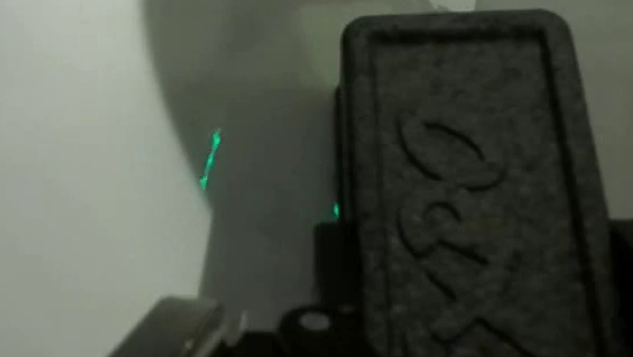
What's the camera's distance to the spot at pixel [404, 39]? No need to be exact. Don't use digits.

Eighteen centimetres

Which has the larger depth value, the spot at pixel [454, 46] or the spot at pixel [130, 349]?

The spot at pixel [454, 46]

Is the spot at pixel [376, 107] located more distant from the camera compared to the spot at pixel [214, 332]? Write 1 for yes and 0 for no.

1

